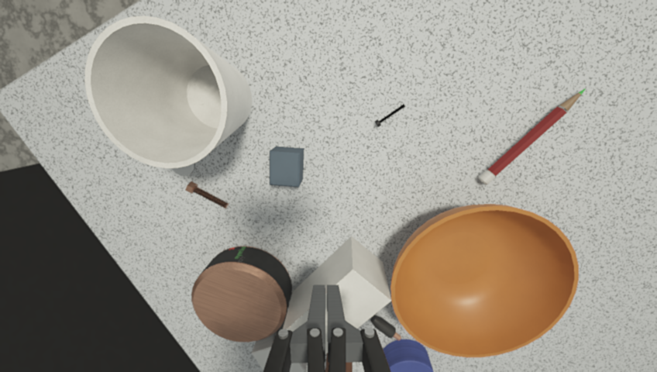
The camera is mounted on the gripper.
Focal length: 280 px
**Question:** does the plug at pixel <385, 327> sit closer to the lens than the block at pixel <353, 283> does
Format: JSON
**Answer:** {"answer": false}

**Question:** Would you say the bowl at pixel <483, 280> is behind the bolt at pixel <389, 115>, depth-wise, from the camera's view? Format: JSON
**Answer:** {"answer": true}

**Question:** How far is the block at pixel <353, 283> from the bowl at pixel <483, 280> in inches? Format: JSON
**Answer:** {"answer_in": 5.2}

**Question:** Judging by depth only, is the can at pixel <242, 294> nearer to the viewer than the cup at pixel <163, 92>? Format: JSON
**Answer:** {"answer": false}

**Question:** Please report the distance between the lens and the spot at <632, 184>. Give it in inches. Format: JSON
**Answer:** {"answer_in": 8.7}

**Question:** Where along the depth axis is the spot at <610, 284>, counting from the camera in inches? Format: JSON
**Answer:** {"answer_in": 9.9}

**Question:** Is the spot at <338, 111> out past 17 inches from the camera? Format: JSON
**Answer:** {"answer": false}

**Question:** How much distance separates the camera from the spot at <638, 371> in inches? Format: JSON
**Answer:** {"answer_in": 11.0}

